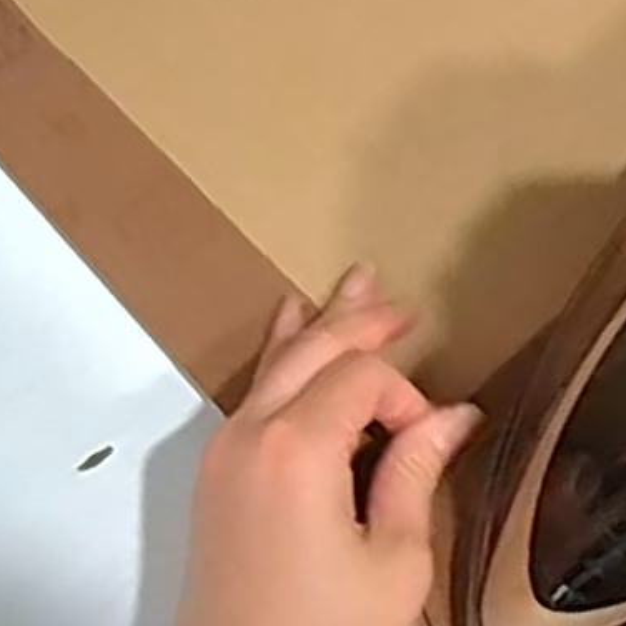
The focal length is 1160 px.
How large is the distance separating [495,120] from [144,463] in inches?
7.15

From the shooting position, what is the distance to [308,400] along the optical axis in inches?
13.21

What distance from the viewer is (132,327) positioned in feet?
1.350

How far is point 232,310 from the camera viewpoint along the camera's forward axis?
1.341ft

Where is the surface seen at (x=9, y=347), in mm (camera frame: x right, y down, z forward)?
(-108, 12, 406)

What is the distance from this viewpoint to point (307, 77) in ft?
1.441

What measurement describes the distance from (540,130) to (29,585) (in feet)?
0.801

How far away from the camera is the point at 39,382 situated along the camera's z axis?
1.322 feet

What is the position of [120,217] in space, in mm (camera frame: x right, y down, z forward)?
(-71, -35, 420)

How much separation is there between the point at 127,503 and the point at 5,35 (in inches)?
7.33

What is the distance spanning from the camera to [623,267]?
0.372 m

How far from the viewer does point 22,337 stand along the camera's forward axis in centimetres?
40.8

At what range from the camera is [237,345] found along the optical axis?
15.92 inches

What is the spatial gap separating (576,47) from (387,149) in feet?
0.280

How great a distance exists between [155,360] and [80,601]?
0.278ft

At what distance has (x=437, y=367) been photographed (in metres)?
0.397

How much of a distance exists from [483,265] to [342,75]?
3.65 inches

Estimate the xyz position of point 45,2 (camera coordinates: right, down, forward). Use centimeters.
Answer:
(-10.5, -12.2, 44.3)
